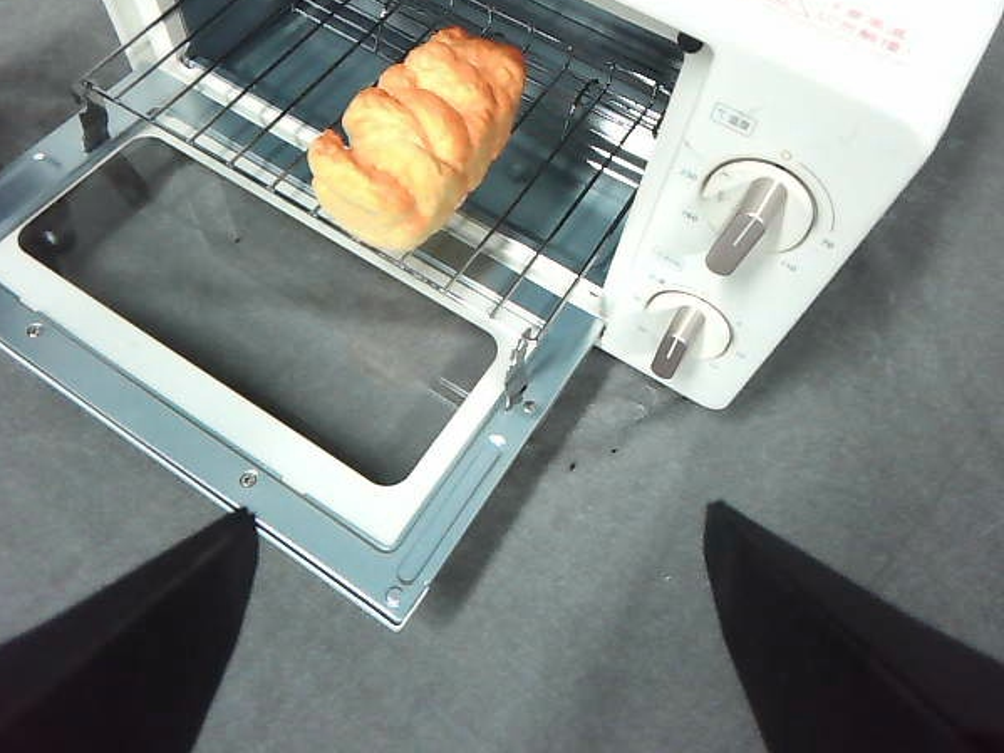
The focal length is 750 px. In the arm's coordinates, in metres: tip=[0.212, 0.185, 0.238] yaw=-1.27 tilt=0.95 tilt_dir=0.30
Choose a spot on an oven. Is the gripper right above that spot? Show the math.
Oven: at (845, 66)
Spot straight below the gripper: (478, 721)
Error right in the picture ≈ 0.096 m
Error up in the picture ≈ 0.134 m
Picture right, in the arm's axes = (cos(yaw), sin(yaw)) = (cos(-1.27), sin(-1.27)) = (0.296, -0.955)
Picture up, in the arm's axes = (-sin(yaw), cos(yaw)) = (0.955, 0.296)
Move = error right · picture right + error up · picture up = 0.096 · (0.296, -0.955) + 0.134 · (0.955, 0.296) = (0.156, -0.052) m
Goal = tip + move = (0.212, 0.185) + (0.156, -0.052) = (0.368, 0.133) m
Distance to move = √(0.156² + (-0.052)²) = 0.164 m
Lined up (within 0.02 m)? 0.164 ≥ 0.02, so no
